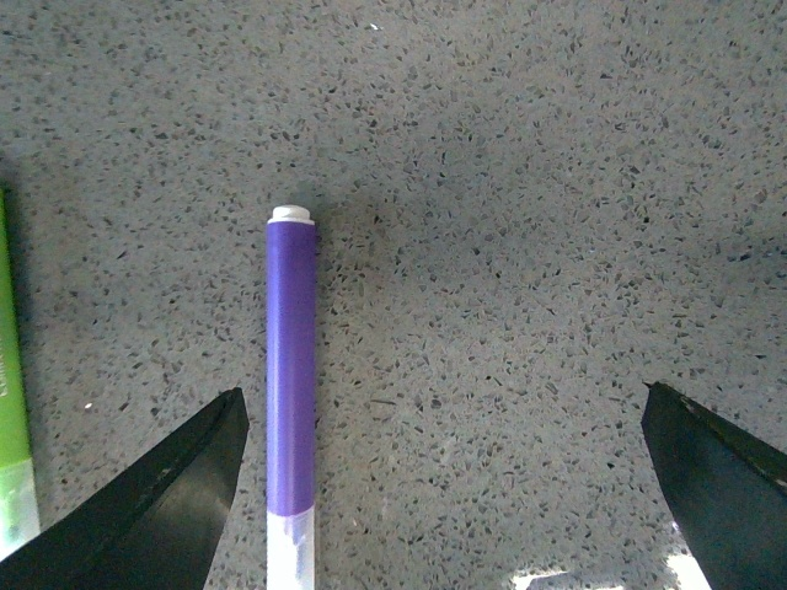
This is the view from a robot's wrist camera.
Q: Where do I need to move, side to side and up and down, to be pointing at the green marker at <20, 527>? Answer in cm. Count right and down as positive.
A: [-13.2, +7.6]
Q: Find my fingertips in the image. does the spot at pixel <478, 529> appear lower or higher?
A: lower
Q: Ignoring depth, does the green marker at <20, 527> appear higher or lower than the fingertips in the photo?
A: lower
